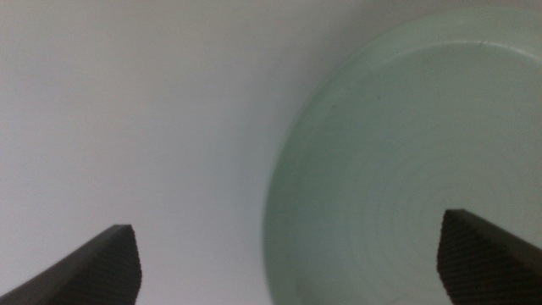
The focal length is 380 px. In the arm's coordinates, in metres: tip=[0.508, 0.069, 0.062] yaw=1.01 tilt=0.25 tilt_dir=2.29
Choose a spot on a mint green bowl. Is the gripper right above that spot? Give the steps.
Mint green bowl: at (415, 142)
Going straight down, the gripper lands at: (272, 195)
Gap right in the image: about 0.069 m
Gap up in the image: about 0.022 m
Image right, in the arm's axes = (cos(yaw), sin(yaw)) = (cos(1.01), sin(1.01)) = (0.532, 0.847)
Image up, in the arm's axes = (-sin(yaw), cos(yaw)) = (-0.847, 0.532)
Move = gap right * image right + gap up * image up = 0.069 * (0.532, 0.847) + 0.022 * (-0.847, 0.532) = (0.018, 0.070) m
Target = tip + move = (0.508, 0.069) + (0.018, 0.070) = (0.526, 0.139) m
Distance to move = sqrt(0.018^2 + 0.070^2) = 0.072 m
Lined up (within 0.02 m)? 0.072 >= 0.02, so no
